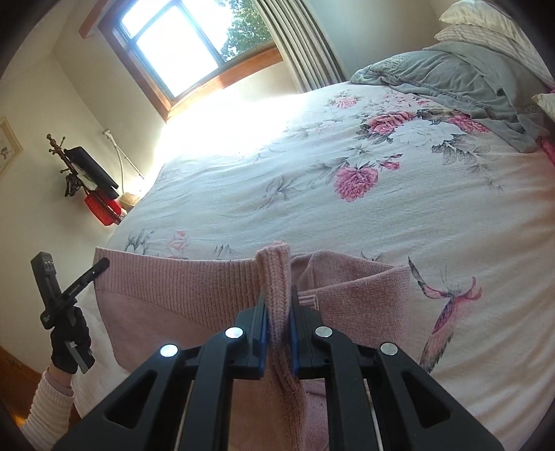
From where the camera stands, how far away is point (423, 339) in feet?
0.55

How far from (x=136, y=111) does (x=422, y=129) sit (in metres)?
2.54

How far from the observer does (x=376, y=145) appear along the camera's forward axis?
1.196 ft

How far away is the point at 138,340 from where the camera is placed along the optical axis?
7.84 inches

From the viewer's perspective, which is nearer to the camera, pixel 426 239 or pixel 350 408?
pixel 350 408

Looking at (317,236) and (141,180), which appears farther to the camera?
(141,180)

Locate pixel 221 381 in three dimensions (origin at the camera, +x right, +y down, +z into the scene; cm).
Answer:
(-1.7, 4.4, 5.2)

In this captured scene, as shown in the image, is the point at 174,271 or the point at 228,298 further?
the point at 174,271

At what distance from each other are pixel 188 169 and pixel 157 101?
159.5cm

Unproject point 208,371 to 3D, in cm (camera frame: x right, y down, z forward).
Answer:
(-2.2, 4.3, 5.5)

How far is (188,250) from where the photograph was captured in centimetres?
45.8

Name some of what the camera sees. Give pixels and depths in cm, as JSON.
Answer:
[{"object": "garment", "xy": [354, 281], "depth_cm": 21.9}]

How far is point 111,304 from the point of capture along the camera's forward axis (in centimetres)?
23.4

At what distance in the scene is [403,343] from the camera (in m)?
0.18

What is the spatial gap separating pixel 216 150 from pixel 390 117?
646 millimetres

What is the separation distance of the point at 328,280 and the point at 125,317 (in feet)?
0.89

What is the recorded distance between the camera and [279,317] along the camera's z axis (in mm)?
99

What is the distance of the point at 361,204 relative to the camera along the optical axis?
0.30 meters
